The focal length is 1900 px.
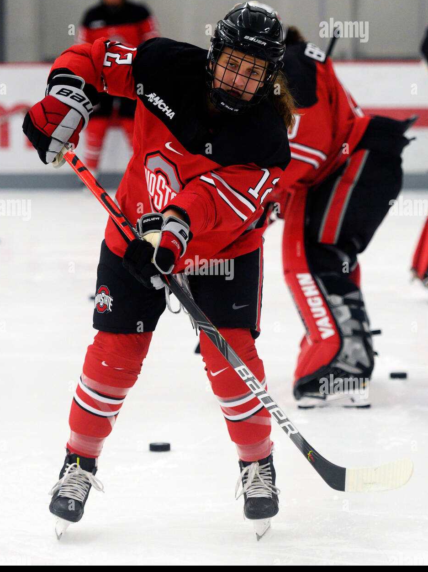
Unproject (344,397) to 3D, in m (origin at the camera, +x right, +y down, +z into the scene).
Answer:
(0.38, 0.32, 5.50)

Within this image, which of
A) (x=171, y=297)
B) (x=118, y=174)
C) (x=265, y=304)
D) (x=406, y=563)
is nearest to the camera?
(x=406, y=563)

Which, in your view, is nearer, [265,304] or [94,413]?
[94,413]

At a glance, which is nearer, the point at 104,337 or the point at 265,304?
the point at 104,337

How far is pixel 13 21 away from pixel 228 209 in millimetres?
13979

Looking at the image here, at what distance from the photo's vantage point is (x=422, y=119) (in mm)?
15257

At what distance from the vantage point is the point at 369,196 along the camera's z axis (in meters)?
5.76

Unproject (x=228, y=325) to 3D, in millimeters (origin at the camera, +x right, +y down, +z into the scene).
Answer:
(28, 76, 3703)

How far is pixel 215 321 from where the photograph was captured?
12.1 feet

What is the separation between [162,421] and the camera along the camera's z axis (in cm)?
507

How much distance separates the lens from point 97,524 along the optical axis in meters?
3.69

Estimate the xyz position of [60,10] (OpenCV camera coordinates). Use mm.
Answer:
(-1401, -2508, 17251)

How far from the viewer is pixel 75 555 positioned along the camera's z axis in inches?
133

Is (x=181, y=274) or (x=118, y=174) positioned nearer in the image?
(x=181, y=274)

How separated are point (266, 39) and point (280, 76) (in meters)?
0.37

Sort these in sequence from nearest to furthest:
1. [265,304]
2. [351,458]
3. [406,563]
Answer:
[406,563], [351,458], [265,304]

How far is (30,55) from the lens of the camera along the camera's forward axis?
56.2 feet

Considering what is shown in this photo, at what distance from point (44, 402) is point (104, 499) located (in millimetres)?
1404

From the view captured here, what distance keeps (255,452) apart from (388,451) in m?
0.95

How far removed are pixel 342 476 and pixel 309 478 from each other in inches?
19.9

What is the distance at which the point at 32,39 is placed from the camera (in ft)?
56.1
